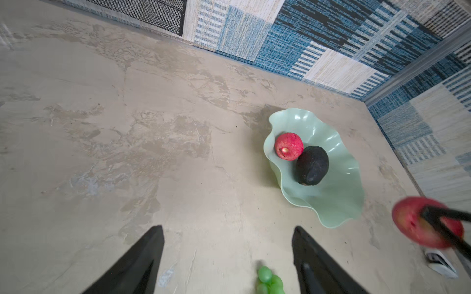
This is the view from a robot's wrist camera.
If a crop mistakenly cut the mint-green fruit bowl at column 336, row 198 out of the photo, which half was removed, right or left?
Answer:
Right
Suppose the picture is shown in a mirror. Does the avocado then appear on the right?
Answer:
No
